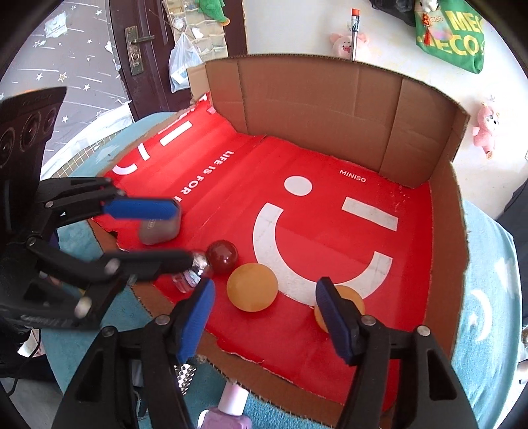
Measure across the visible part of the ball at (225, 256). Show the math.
True size ~ 2.6 cm
Edge pixels: (207, 261), (238, 253)
Apparent size = sqrt((238 - 207)**2 + (261 - 253)**2) = 32 px
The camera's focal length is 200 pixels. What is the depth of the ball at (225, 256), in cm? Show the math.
Depth = focal length * true size / apparent size = 200 * 2.6 / 32 = 16.2 cm
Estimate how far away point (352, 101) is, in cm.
18.2
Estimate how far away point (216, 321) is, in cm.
14.2
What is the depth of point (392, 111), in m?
0.161
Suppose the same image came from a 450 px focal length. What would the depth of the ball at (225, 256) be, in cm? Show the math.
Depth = focal length * true size / apparent size = 450 * 2.6 / 32 = 36.6 cm
